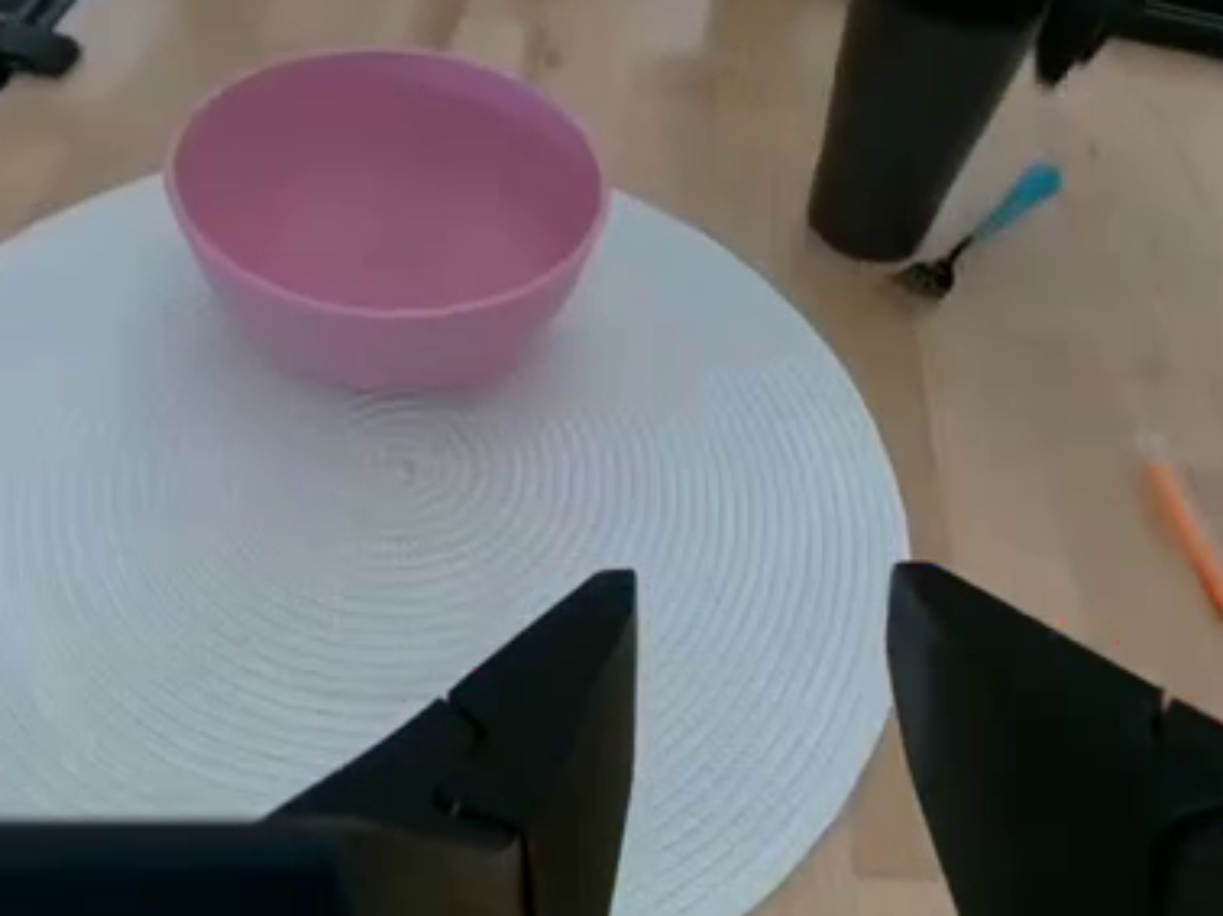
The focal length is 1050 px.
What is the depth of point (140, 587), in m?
0.320
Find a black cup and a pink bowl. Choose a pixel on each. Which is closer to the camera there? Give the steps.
Black cup: pixel (881, 195), depth ≈ 46.6 cm
Pink bowl: pixel (383, 179), depth ≈ 42.2 cm
Compare the depths: 42.2 < 46.6
Closer: pink bowl
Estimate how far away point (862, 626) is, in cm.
35.6
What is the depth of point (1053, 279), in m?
0.506
